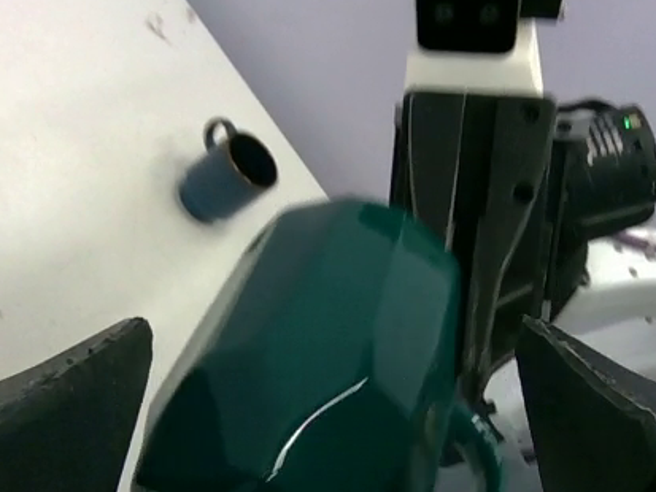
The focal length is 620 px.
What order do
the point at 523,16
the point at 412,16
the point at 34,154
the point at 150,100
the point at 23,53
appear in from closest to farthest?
the point at 523,16
the point at 34,154
the point at 23,53
the point at 150,100
the point at 412,16

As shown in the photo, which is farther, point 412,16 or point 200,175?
point 412,16

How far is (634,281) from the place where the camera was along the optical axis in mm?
380

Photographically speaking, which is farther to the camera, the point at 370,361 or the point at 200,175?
the point at 200,175

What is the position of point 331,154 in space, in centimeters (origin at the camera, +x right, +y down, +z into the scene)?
(0.5, -12.4, 85.2)

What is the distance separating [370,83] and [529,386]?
27.72 inches

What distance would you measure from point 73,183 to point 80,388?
43.6cm

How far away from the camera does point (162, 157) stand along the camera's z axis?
610mm

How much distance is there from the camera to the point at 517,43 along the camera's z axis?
25.5 cm

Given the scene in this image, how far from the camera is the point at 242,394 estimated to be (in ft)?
0.38

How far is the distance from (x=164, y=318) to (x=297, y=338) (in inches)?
16.44

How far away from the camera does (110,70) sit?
24.18 inches

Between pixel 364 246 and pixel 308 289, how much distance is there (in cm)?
2.1

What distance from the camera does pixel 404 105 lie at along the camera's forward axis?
0.25 meters

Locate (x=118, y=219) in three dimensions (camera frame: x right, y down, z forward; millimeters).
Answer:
(-176, -22, 533)

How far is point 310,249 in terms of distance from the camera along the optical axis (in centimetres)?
14.4

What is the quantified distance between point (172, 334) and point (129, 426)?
0.39 m

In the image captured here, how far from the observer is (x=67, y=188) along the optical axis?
1.667 ft

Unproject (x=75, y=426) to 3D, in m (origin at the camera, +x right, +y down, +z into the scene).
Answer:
(-0.046, 0.033, 0.114)

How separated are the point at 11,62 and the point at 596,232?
0.48 m

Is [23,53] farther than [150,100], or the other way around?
[150,100]

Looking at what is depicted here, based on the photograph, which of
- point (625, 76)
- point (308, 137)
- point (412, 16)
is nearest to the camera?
point (625, 76)

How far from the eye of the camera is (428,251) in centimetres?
15.9
